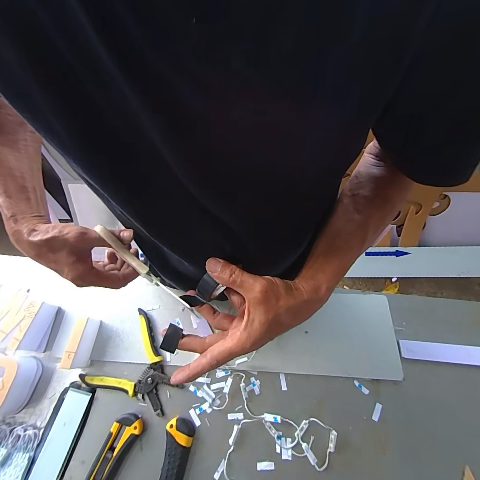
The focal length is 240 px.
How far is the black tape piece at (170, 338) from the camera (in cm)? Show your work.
Edges: (177, 325), (166, 351)
True size across the view ~ 3.2 cm
Size in pixels = sqrt((177 - 166)**2 + (351 - 325)**2) = 28 px
Depth = focal length * true size / size in pixels = 240 * 3.2 / 28 = 27.4 cm
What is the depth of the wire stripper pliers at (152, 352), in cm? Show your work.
Edges: (146, 313), (84, 384)
True size across the view ~ 16.1 cm
Size in pixels = sqrt((146 - 84)**2 + (384 - 313)**2) = 94 px
Depth = focal length * true size / size in pixels = 240 * 16.1 / 94 = 41.1 cm
